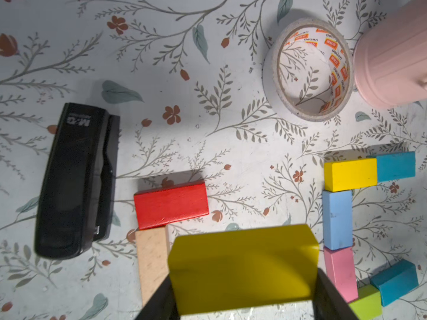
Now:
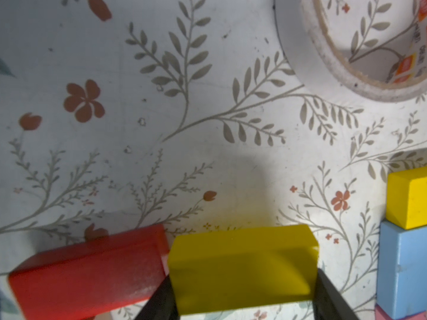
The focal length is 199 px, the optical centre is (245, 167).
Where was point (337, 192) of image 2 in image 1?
[296, 171]
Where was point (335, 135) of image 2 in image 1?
[293, 139]
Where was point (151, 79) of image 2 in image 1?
[204, 106]
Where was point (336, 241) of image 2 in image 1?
[296, 200]
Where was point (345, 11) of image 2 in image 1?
[296, 80]
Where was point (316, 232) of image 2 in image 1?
[285, 194]
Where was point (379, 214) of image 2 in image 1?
[321, 186]
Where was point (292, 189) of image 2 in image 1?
[271, 167]
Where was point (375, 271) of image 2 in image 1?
[321, 223]
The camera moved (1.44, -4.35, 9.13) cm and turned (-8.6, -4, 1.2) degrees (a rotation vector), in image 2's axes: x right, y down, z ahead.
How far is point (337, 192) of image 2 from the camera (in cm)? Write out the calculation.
Same point in image 1: (296, 171)
Lens distortion: small
Without the rotation = (296, 171) rotated by (8.6, 4, -1.2) degrees = (311, 139)
Shift in y = 139 - 192 = -53 px
Pixels from centre = 139 - 167 = -28 px
Depth = (focal length × move down - pixels from centre × move ahead) / shift = (199 × (-4.35) - (-28) × 9.13) / (-53) = (-865.65 - (-255.64)) / (-53) = -610.01 / (-53) = 11.5 cm
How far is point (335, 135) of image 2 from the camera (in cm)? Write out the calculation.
Same point in image 1: (293, 139)
Lens distortion: small
Without the rotation = (293, 139) rotated by (8.6, 4, -1.2) degrees = (309, 106)
Shift in y = 106 - 135 = -29 px
Pixels from centre = 106 - 167 = -61 px
Depth = (focal length × move down - pixels from centre × move ahead) / shift = (199 × (-4.35) - (-61) × 9.13) / (-29) = (-865.65 - (-556.93)) / (-29) = -308.72 / (-29) = 10.6 cm
